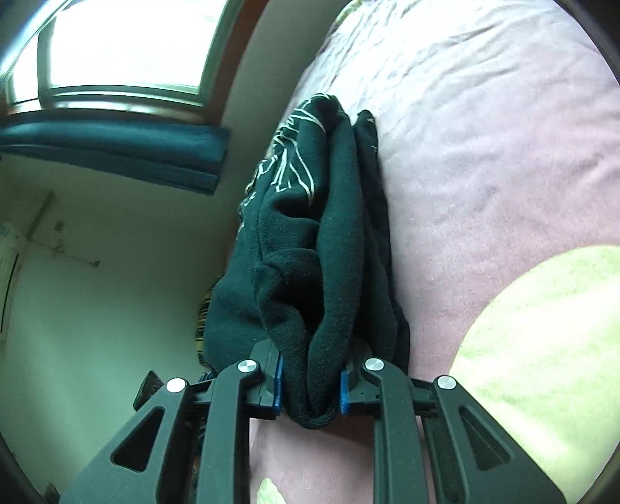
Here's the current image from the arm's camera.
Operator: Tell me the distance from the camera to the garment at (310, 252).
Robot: 10.9 centimeters.
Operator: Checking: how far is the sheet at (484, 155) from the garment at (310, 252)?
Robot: 9.7 centimeters.
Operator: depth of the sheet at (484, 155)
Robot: 8.2 centimeters.
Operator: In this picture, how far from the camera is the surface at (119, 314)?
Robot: 97.3 centimeters.
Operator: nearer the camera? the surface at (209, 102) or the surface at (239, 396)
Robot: The surface at (239, 396).
